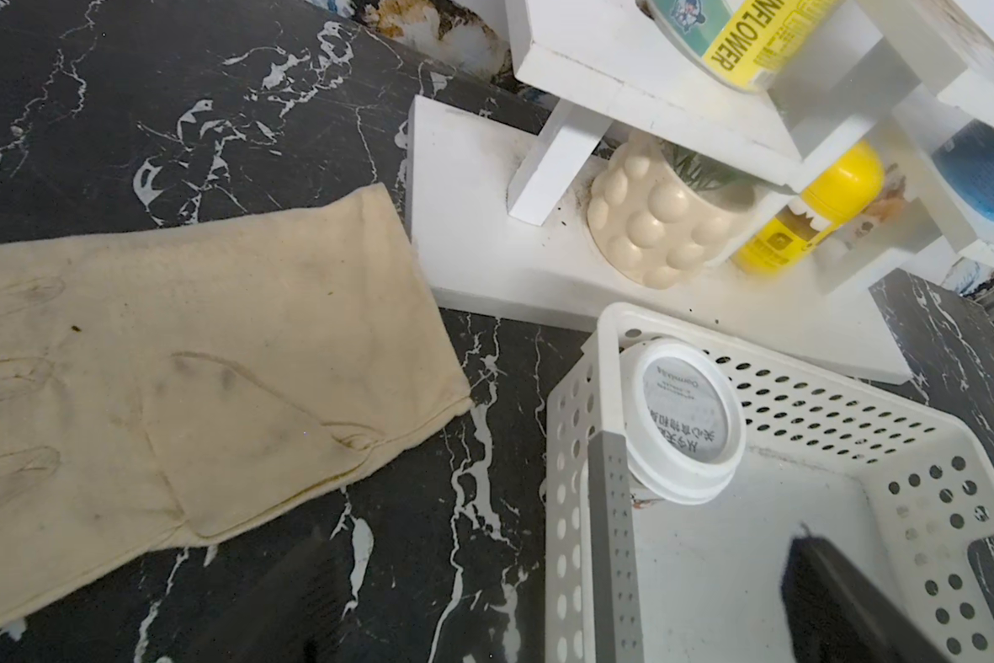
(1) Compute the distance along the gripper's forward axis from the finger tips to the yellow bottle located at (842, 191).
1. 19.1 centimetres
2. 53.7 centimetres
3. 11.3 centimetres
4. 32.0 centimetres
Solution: 4.
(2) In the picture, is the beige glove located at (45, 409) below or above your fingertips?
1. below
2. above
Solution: 2.
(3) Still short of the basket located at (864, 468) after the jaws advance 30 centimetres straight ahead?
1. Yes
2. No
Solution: 2.
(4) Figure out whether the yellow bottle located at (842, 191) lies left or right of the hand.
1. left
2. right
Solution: 2.
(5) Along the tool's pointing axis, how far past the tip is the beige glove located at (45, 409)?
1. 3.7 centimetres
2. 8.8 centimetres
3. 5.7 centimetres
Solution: 2.
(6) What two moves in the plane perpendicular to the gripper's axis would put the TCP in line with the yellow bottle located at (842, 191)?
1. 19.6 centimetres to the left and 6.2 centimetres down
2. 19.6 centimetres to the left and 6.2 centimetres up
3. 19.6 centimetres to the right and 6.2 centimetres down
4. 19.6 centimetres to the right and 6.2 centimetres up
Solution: 3.
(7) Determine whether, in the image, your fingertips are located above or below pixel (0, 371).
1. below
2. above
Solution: 1.
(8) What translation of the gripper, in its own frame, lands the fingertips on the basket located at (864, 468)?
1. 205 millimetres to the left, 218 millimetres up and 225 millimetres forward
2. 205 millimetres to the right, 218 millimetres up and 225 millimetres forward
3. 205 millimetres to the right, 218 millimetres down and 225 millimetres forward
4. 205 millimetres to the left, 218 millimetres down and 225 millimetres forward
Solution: 3.
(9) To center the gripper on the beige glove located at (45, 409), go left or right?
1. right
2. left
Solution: 2.
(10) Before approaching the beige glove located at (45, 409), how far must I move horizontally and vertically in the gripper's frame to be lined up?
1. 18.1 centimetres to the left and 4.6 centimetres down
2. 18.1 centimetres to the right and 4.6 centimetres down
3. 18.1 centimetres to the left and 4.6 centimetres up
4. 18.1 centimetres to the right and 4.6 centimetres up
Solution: 1.
